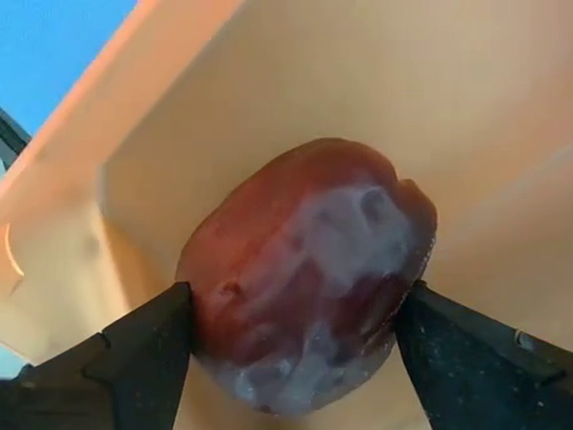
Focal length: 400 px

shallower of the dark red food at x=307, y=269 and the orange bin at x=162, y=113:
The dark red food.
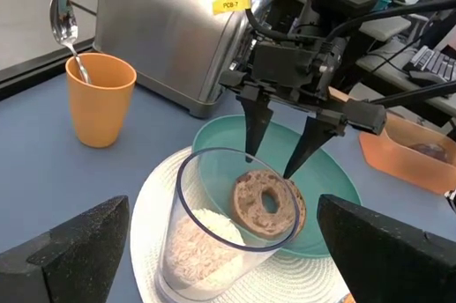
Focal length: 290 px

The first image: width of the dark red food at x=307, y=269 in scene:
68 millimeters.
